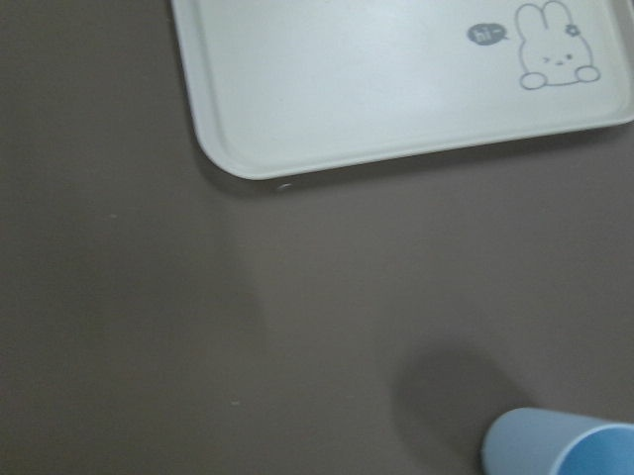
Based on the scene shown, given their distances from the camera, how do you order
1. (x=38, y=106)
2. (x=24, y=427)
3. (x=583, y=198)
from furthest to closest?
(x=583, y=198)
(x=38, y=106)
(x=24, y=427)

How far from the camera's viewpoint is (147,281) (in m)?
0.272

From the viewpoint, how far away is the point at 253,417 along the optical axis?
0.878 ft

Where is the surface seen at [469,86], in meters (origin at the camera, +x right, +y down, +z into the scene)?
(0.101, -0.103, 0.307)

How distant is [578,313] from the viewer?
295 mm

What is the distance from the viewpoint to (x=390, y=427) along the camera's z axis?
274 mm

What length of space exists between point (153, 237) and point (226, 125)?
0.083 metres

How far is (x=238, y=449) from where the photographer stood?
0.867 feet

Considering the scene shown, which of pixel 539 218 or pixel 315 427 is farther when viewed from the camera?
pixel 539 218

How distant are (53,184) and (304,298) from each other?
164mm

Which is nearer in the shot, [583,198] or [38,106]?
[38,106]

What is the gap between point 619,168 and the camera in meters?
0.312

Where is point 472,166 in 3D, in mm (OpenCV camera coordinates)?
(101, -48, 301)

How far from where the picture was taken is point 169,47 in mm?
292

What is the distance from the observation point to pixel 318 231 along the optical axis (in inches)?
11.26

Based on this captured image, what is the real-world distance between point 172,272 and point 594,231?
0.893 ft

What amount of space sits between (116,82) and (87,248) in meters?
0.105

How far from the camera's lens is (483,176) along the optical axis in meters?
0.301

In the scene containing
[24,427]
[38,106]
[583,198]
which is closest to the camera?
[24,427]

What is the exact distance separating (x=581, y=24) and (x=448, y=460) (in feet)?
1.007

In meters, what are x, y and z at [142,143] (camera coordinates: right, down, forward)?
(-0.107, -0.059, 0.282)

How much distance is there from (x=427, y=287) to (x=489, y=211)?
0.066 meters
